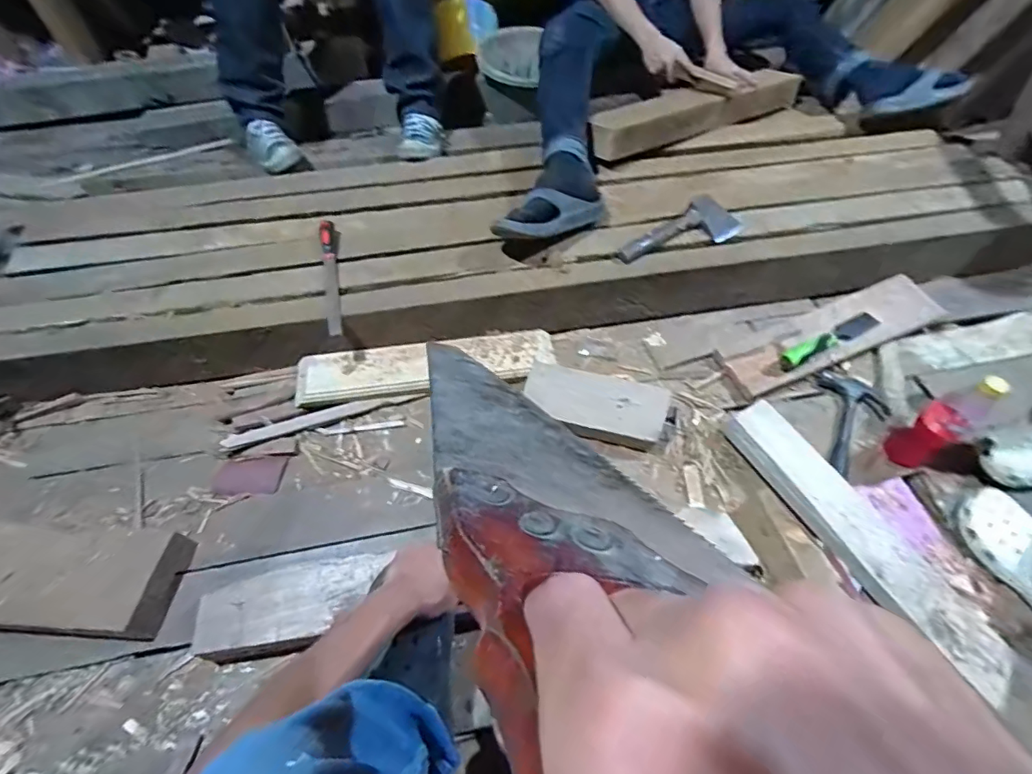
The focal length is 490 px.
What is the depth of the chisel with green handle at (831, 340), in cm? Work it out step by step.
Endpoints: (779, 364), (873, 316)
True span ≈ 20.0 cm
Apparent span = √((873 - 779)² + (364 - 316)²) = 106 px
Distance = focal length · true span / apparent span = 490 · 20.0 / 106 = 92.5 cm
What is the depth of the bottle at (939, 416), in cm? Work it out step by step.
Endpoints: (889, 462), (1003, 378)
True span ≈ 22.2 cm
Apparent span = √((1003 - 889)² + (462 - 378)²) = 142 px
Distance = focal length · true span / apparent span = 490 · 22.2 / 142 = 76.6 cm
